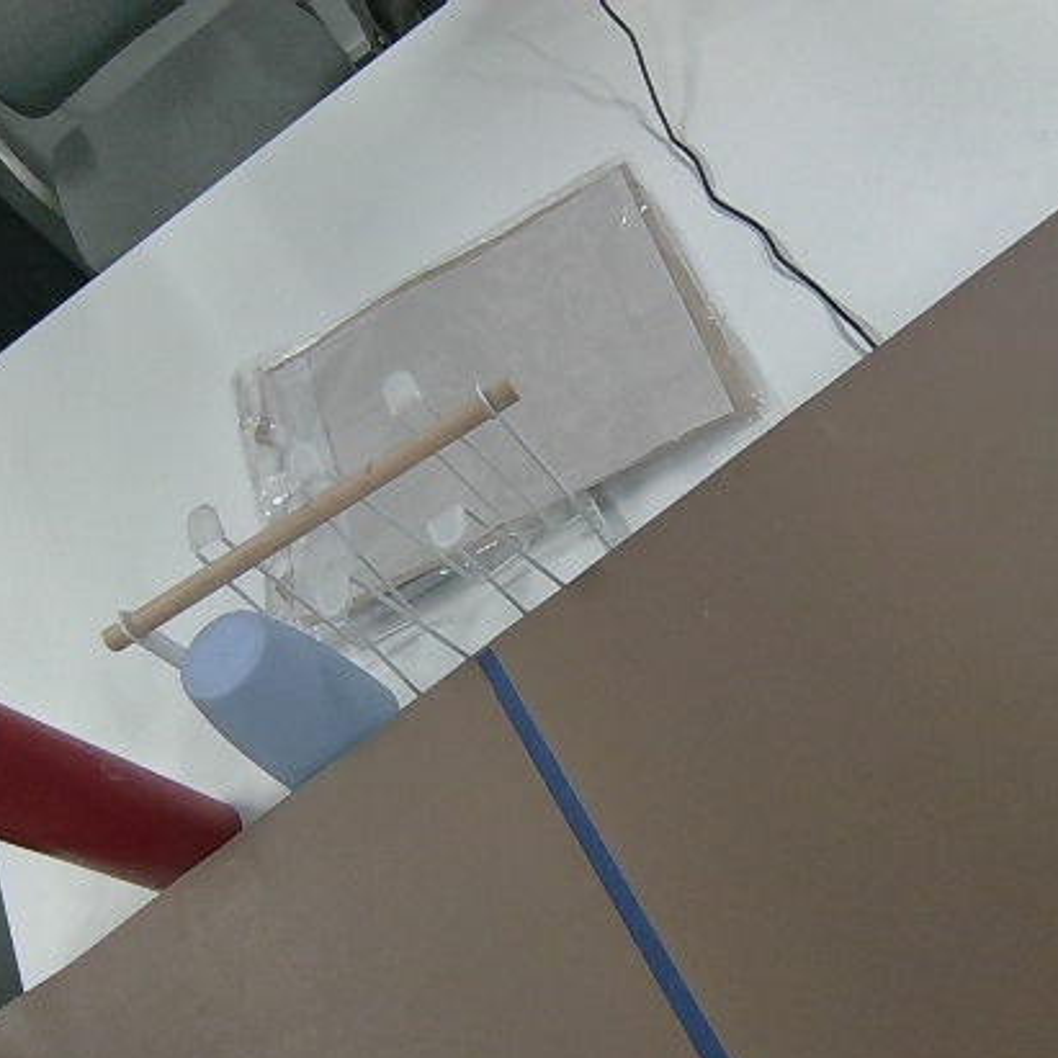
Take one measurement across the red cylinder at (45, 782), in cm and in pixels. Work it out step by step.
Physical span ≈ 6.2 cm
Endpoints: (22, 848), (63, 732)
Span in the image = √((63 − 22)² + (848 − 732)²) = 123 px
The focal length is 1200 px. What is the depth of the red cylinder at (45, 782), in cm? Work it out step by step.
Distance from the camera = focal length × physical span ÷ span in the image = 1200 × 6.2 ÷ 123 = 60.5 cm
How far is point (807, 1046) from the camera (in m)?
0.482
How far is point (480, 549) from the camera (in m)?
0.752
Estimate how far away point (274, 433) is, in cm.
89.8
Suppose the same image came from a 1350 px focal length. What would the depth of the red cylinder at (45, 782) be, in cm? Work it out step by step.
Distance from the camera = focal length × physical span ÷ span in the image = 1350 × 6.2 ÷ 123 = 68.0 cm
